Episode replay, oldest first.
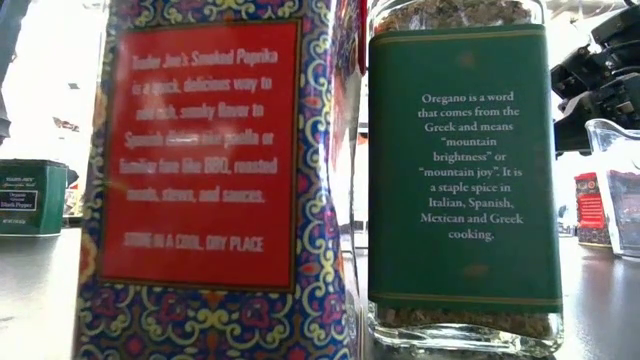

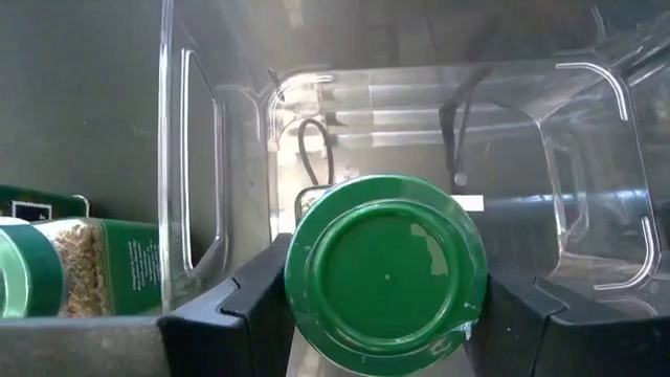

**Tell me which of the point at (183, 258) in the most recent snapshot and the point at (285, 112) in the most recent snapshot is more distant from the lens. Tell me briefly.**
I think the point at (285, 112) in the most recent snapshot.

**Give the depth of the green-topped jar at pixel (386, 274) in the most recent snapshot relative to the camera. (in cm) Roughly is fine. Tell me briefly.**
Roughly 8cm.

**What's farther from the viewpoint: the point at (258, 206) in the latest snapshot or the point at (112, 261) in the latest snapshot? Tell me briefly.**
The point at (258, 206) in the latest snapshot is farther.

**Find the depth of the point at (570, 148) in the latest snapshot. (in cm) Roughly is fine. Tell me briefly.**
Around 21cm.

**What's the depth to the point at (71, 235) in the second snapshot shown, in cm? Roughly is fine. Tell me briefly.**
11cm or so.

